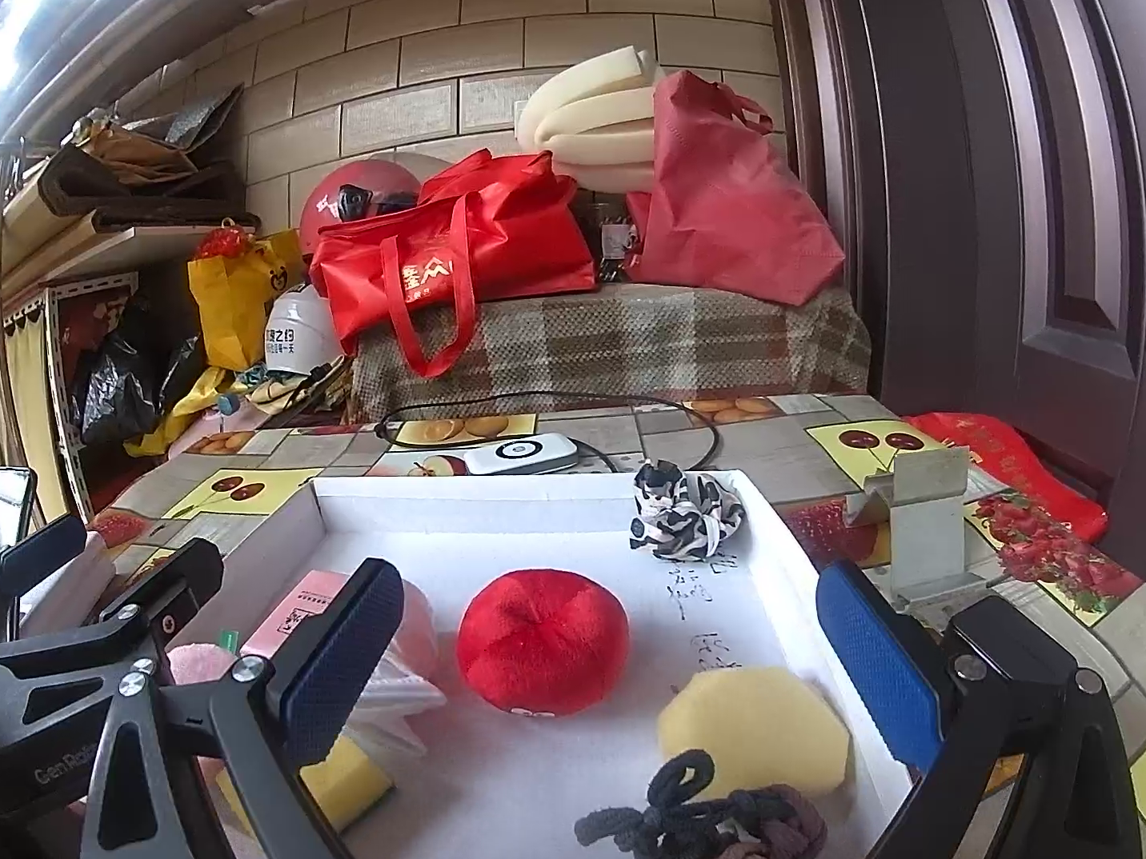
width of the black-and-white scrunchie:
5.7 cm.
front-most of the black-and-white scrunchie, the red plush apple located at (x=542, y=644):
The red plush apple.
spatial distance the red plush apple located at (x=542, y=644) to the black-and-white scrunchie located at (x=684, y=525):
11.3 cm.
